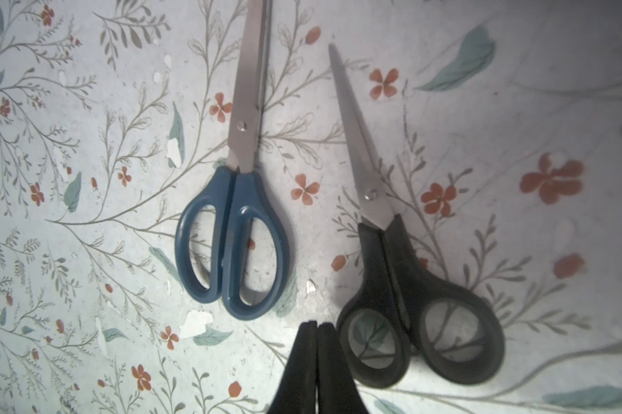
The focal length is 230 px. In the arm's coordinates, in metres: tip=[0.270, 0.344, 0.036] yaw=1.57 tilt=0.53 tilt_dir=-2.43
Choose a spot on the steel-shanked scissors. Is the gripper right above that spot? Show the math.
Steel-shanked scissors: at (234, 193)
Going straight down, the gripper lands at: (332, 313)
Gap right in the picture ≈ -0.047 m
Gap up in the picture ≈ 0.055 m
Picture right, in the arm's axes = (cos(yaw), sin(yaw)) = (cos(1.57), sin(1.57)) = (0.001, 1.000)
Picture up, in the arm's axes = (-sin(yaw), cos(yaw)) = (-1.000, 0.001)
Move = gap right × picture right + gap up × picture up = -0.047 × (0.001, 1.000) + 0.055 × (-1.000, 0.001) = (-0.055, -0.047) m
New position = tip + move = (0.270, 0.344) + (-0.055, -0.047) = (0.215, 0.297) m
Distance to move = √((-0.055)² + (-0.047)²) = 0.072 m
Lined up (within 0.02 m)? 0.072 ≥ 0.02, so no
